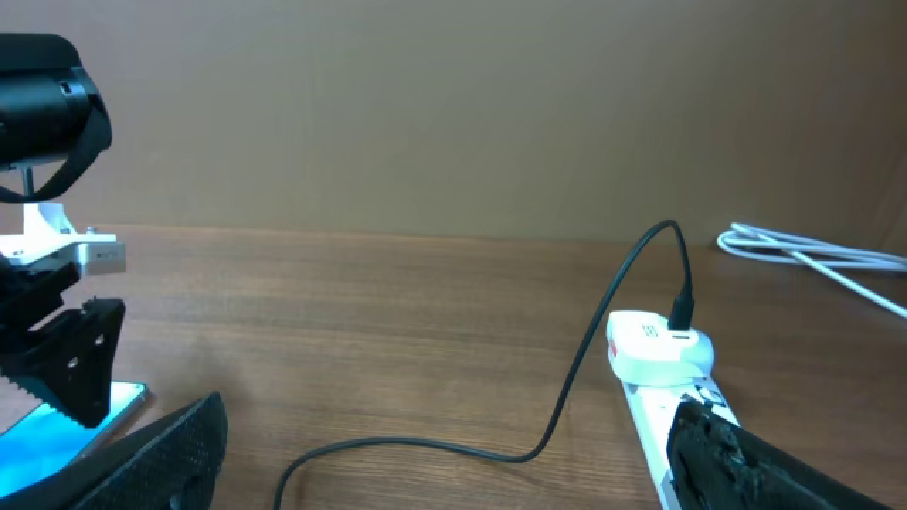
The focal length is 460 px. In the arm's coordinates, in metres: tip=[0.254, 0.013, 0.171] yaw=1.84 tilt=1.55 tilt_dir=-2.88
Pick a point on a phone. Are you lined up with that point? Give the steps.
Phone: at (46, 441)
Spot straight below the gripper: below the picture
Error right in the picture ≈ -0.272 m
Error up in the picture ≈ 0.153 m
Picture right, in the arm's axes = (cos(yaw), sin(yaw)) = (cos(1.84), sin(1.84)) = (-0.266, 0.964)
Picture up, in the arm's axes = (-sin(yaw), cos(yaw)) = (-0.964, -0.266)
Move = error right × picture right + error up × picture up = -0.272 × (-0.266, 0.964) + 0.153 × (-0.964, -0.266) = (-0.075, -0.303) m
New position = tip + move = (0.254, 0.013) + (-0.075, -0.303) = (0.179, -0.290) m
Length of the move = √((-0.075)² + (-0.303)²) = 0.312 m
Lined up (within 0.02 m)? 0.312 ≥ 0.02, so no
